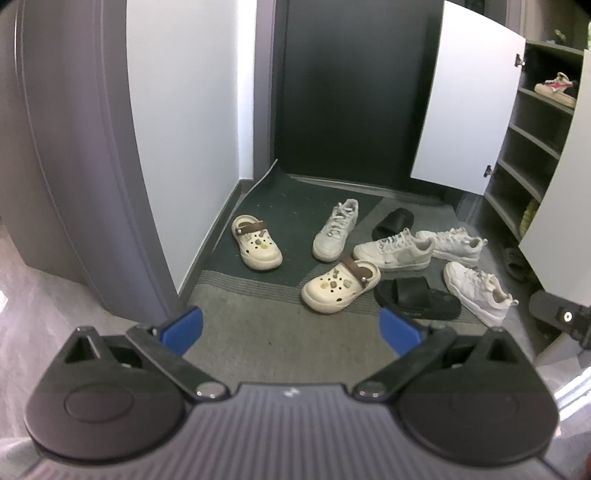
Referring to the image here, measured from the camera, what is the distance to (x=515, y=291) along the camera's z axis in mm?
825

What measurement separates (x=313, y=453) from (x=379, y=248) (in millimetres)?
868

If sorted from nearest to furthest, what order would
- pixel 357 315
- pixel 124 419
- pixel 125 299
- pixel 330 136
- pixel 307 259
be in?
pixel 124 419 → pixel 125 299 → pixel 357 315 → pixel 307 259 → pixel 330 136

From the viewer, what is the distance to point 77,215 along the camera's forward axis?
42.2cm

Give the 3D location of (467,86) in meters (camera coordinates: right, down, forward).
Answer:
(0.661, -0.602, 0.762)

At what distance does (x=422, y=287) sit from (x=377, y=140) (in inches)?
29.38

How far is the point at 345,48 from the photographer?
36.26 inches

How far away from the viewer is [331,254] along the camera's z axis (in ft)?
2.83

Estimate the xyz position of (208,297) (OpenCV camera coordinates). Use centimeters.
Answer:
(-23.8, 14.6, 73.4)

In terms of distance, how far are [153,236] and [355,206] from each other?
28.01 inches

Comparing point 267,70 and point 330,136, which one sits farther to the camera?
point 330,136

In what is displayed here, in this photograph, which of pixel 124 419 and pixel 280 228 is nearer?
pixel 124 419

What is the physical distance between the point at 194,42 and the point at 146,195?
40.1cm

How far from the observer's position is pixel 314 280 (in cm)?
74.0

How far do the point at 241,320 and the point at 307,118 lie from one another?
90.8cm

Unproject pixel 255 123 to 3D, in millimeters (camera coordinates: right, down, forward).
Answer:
(-148, -470, 986)

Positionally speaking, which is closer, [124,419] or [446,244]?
[124,419]

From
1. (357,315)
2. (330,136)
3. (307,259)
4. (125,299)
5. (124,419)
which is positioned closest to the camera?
(124,419)

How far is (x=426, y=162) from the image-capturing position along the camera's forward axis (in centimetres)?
100.2

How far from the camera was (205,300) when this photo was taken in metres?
0.72

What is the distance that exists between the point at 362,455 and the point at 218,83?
89.2 centimetres

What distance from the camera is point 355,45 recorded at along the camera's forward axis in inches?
35.64

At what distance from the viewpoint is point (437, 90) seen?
805mm
